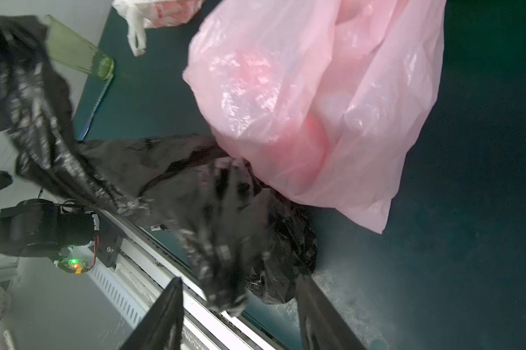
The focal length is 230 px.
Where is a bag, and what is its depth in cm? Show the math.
Position in the image: (312, 72)
Edges: (205, 20), (432, 105)
Apparent size = sqrt((432 - 205)^2 + (105 - 20)^2) = 242 px
Real size: about 21.1 cm
Distance from the camera = focal length * real size / apparent size = 230 * 21.1 / 242 = 20.1 cm
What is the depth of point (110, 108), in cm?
56.2
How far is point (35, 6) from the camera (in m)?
0.548
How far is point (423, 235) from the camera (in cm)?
22.9
